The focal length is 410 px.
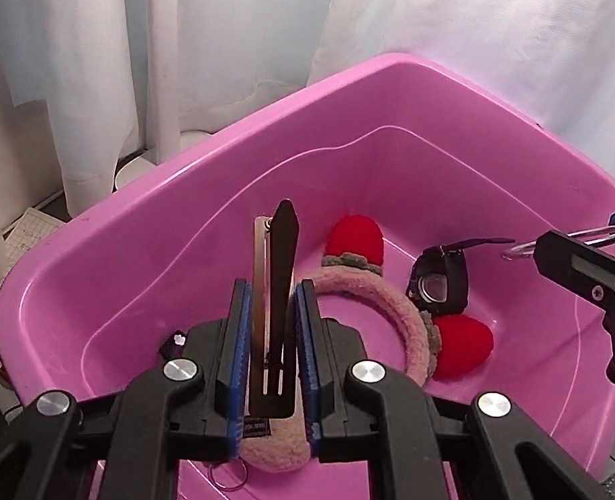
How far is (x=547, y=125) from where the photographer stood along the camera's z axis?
28.9 centimetres

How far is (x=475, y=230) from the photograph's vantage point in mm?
364

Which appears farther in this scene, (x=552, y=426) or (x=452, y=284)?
(x=452, y=284)

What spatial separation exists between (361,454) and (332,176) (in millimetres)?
282

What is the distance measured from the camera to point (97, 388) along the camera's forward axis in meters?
0.195

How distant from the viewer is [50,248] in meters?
0.154

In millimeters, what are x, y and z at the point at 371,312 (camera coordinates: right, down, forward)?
(60, 59, 377)

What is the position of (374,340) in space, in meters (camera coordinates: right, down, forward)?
(0.060, 0.082, 0.362)

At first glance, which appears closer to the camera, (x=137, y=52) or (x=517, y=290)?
(x=137, y=52)

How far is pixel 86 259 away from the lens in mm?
169

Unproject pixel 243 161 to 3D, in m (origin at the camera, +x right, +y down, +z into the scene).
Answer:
(-0.037, -0.051, 0.231)

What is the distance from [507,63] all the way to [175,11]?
28.0 cm

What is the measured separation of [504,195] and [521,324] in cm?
12.4

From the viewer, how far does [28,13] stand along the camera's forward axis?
214mm

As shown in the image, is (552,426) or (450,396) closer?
(552,426)

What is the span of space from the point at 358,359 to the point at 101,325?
0.167 m

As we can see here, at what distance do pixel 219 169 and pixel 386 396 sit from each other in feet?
0.560

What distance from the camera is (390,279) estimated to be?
0.401 meters

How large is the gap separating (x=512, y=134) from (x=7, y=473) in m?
0.354

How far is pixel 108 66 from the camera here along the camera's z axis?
0.275 m

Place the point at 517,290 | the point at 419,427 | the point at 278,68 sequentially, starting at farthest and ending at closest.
the point at 278,68
the point at 517,290
the point at 419,427

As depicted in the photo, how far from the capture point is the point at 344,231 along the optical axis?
394mm

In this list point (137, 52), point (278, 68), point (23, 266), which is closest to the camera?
point (23, 266)
